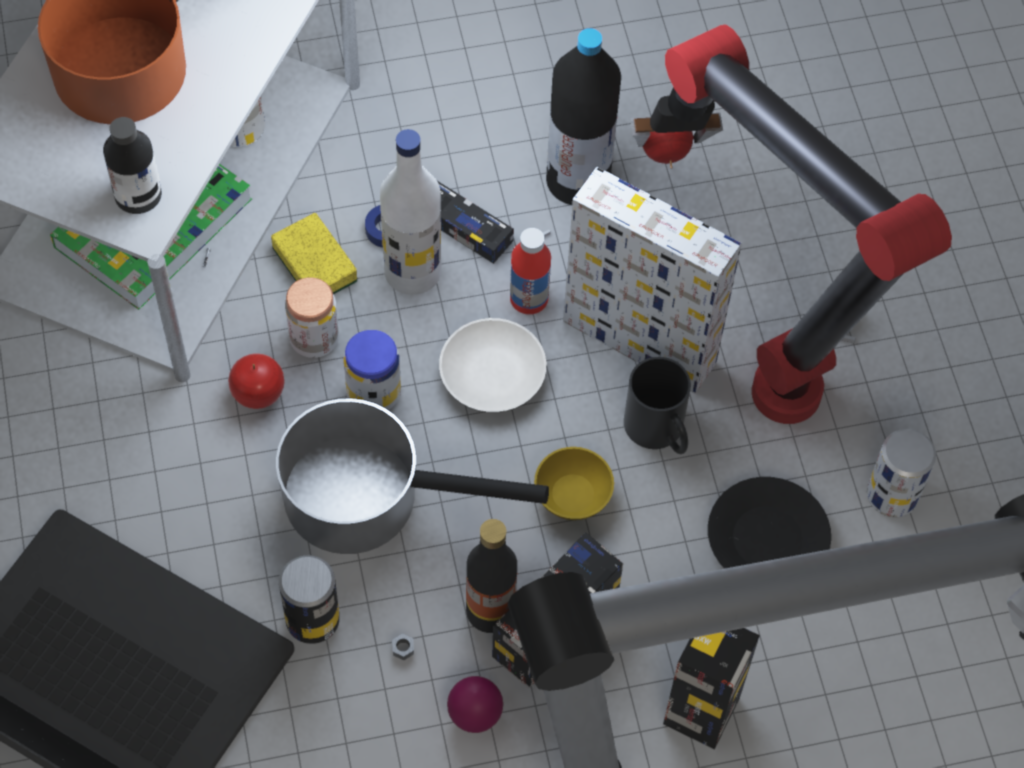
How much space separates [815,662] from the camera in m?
2.638

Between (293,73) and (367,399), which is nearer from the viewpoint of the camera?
(367,399)

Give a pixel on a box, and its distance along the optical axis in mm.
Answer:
(709,684), 2426 mm

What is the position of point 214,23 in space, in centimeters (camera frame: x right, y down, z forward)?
(-37.5, -45.4, 273.7)

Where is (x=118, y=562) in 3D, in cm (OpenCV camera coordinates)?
(-48.3, 21.9, 266.9)

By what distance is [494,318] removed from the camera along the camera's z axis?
9.285 feet

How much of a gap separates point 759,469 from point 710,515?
0.103 meters

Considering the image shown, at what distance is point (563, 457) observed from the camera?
8.989ft

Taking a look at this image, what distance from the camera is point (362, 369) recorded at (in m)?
2.698

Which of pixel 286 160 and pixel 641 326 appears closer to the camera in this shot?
pixel 641 326

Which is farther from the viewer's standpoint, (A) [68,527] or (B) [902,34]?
(B) [902,34]

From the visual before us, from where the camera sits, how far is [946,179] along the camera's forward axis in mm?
2982

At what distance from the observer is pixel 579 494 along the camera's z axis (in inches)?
107.69

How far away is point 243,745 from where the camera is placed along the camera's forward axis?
2572 mm

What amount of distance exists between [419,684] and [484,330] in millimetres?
490

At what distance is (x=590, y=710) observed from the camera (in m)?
2.026

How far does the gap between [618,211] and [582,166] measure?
28.1cm

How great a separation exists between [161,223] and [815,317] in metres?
0.784
